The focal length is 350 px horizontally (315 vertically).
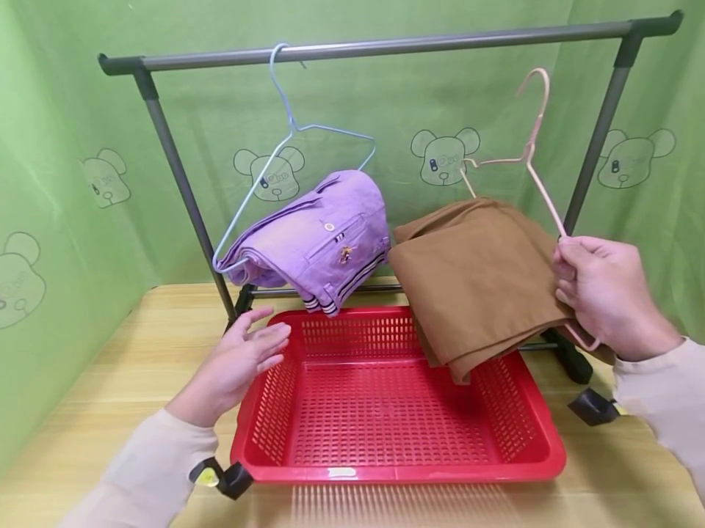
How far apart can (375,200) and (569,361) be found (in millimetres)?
412

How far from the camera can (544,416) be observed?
1.294ft

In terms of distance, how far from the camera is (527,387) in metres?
0.42

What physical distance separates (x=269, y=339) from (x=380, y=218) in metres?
0.30

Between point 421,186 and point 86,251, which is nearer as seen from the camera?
point 86,251

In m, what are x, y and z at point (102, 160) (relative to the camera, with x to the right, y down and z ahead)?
(-0.442, -0.203, 0.619)

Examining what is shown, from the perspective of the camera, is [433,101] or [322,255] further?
[433,101]

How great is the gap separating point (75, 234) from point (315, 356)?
1.368 ft

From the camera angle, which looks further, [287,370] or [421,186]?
[421,186]

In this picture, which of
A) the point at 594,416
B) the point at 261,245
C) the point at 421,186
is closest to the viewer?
the point at 594,416

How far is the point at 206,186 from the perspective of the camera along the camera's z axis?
64.8 cm

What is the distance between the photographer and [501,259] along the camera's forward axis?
1.415ft

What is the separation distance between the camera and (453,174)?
664mm

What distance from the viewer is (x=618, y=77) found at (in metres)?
0.41

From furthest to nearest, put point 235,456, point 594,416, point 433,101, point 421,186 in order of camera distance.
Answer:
point 421,186, point 433,101, point 235,456, point 594,416

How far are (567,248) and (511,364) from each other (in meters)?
0.21

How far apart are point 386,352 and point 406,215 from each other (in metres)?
0.31

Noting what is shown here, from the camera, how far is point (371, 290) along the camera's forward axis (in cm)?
81.2

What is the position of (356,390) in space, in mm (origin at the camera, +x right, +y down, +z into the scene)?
(5, 216, 549)

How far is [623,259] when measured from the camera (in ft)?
0.98

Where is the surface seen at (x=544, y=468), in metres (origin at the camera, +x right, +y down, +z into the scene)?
(0.187, 0.222, 0.350)

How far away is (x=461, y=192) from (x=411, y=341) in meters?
0.34

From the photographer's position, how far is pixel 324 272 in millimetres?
479
